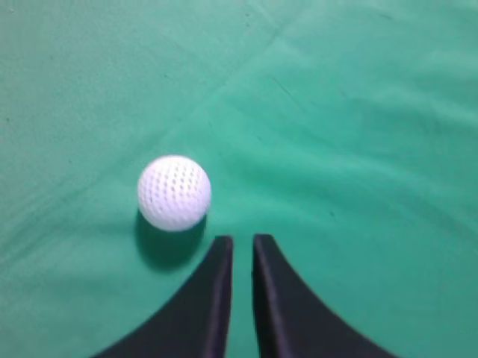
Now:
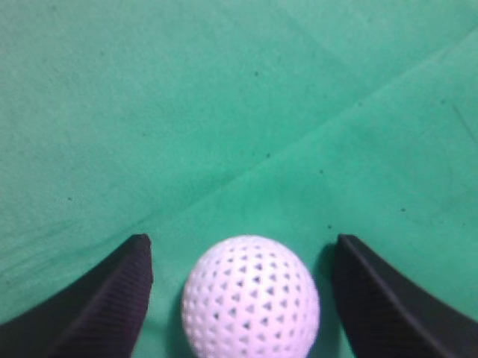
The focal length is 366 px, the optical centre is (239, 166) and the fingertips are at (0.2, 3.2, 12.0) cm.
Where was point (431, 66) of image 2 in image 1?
[256, 59]
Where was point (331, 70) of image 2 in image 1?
[205, 68]
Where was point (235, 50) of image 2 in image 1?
[151, 66]
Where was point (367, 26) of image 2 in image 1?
[218, 43]
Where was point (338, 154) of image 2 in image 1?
[218, 113]
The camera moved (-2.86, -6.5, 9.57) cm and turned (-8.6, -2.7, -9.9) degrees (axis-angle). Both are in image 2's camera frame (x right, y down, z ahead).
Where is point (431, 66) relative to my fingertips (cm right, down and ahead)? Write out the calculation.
In image 1: (256, 59)
Lens distortion: small
Without the rotation = (256, 59) rotated by (8.6, 2.7, 9.9) degrees = (299, 2)
Disparity in x = 299 - 431 = -132 px
Pixels from centre = 299 - 239 = 60 px
Depth = (focal length × move right - pixels from centre × move ahead) / disparity = (366 × (-2.86) - 60 × 9.57) / (-132) = (-1046.76 - 574.2) / (-132) = -1620.96 / (-132) = 12.3 cm
Right of the camera = (x - centre x) × depth / focal length = (431 - 239) × 12.3 / 366 = 6.5 cm
Down from the camera = (y - centre y) × depth / focal length = (66 - 166) × 12.3 / 366 = -3.4 cm
From the fingertips = (right, down, depth) - fingertips = (6.5, -3.4, 12.3) - (0.2, 3.2, 12.0) = (6.3, -6.6, 0.3) cm
Between the fingers? no
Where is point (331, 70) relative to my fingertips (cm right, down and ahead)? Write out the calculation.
In image 1: (205, 68)
Lens distortion: small
Without the rotation = (205, 68) rotated by (8.6, 2.7, 9.9) degrees = (244, 4)
Disparity in x = 244 - 331 = -87 px
Pixels from centre = 244 - 239 = 5 px
Depth = (focal length × move right - pixels from centre × move ahead) / disparity = (366 × (-2.86) - 5 × 9.57) / (-87) = (-1046.76 - 47.85) / (-87) = -1094.61 / (-87) = 12.6 cm
Right of the camera = (x - centre x) × depth / focal length = (331 - 239) × 12.6 / 366 = 3.2 cm
Down from the camera = (y - centre y) × depth / focal length = (70 - 166) × 12.6 / 366 = -3.3 cm
From the fingertips = (right, down, depth) - fingertips = (3.2, -3.3, 12.6) - (0.2, 3.2, 12.0) = (3.0, -6.5, 0.6) cm
Between the fingers? no
